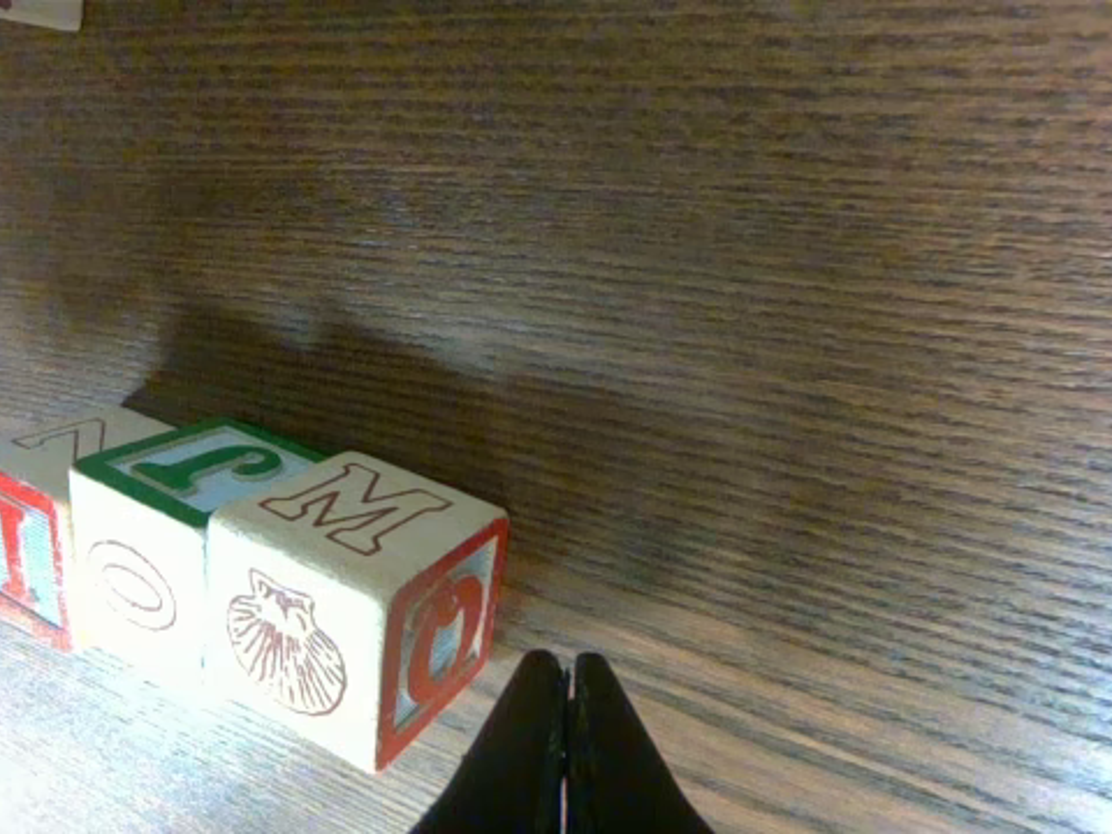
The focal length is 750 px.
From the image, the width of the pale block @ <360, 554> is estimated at 44 millimetres.
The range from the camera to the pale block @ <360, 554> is 97 millimetres.
